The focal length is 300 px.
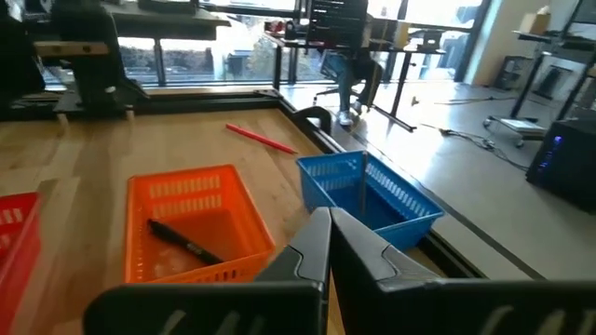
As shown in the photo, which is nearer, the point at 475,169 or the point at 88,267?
the point at 88,267

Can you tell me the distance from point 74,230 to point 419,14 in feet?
15.527

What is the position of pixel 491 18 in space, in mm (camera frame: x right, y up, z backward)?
(2813, 2271, -4504)

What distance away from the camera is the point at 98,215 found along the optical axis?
34.3 centimetres

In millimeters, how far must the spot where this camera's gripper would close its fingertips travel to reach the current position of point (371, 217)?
286

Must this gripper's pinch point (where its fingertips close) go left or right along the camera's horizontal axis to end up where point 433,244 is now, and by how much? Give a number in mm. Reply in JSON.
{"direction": "right", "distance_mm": 133}

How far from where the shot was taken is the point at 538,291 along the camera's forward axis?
0.113 ft

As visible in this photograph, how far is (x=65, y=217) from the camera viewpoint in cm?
33.4

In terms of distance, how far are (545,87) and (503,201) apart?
3.208 metres

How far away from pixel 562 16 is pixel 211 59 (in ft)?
11.062

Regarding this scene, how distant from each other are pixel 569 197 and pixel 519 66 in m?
3.585

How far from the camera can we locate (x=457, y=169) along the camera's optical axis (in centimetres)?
238.9

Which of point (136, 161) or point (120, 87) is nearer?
point (136, 161)

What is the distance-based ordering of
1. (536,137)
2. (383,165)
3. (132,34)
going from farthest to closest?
(536,137) → (132,34) → (383,165)

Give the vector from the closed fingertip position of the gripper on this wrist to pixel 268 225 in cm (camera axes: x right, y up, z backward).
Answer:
(-5.4, -5.0, -25.1)

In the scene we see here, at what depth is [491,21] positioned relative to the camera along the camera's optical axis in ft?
14.794

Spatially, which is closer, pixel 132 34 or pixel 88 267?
pixel 88 267

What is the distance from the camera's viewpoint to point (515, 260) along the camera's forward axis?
5.112 ft

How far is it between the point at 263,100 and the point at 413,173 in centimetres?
182.3

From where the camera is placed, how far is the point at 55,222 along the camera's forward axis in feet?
1.068

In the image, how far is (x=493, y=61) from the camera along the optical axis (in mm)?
4813

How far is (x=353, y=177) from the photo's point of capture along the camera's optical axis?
1.427ft

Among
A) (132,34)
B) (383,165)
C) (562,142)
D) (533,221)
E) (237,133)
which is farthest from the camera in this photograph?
(562,142)

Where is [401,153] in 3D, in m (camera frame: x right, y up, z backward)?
(0.828, 0.131, -2.570)

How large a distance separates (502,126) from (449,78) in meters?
1.832

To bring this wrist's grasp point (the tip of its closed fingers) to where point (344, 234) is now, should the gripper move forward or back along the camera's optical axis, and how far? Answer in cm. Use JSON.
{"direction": "back", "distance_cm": 2.8}

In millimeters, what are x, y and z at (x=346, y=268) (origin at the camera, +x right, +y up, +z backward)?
(11, -26, -78)
